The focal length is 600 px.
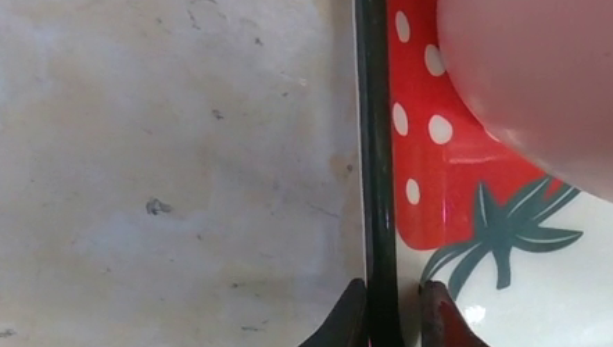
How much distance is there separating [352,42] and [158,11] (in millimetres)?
44

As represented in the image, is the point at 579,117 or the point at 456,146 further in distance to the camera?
the point at 456,146

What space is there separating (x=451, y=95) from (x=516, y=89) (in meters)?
0.043

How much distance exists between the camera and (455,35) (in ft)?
0.423

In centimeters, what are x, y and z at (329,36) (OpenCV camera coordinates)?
(0.6, -3.2, 14.4)

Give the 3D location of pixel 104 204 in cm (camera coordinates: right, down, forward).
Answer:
(-4.5, 0.7, 14.4)

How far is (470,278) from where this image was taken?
0.151 metres

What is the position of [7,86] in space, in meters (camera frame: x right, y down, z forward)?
(-0.063, -0.018, 0.139)

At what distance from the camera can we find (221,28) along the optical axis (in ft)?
0.464

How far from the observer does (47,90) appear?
0.460 ft

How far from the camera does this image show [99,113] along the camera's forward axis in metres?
0.142

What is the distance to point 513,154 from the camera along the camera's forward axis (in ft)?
0.486

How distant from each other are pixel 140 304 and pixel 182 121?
0.146 feet

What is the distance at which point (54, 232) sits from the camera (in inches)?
5.65

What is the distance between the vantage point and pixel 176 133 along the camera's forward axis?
0.143 meters

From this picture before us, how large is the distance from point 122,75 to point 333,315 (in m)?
0.072

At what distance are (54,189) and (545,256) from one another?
4.78 inches

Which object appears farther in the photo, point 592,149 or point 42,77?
point 42,77

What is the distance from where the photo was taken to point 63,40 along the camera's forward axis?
13.9 cm

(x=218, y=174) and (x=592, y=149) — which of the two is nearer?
(x=592, y=149)

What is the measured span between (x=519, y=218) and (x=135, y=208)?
9.5 cm
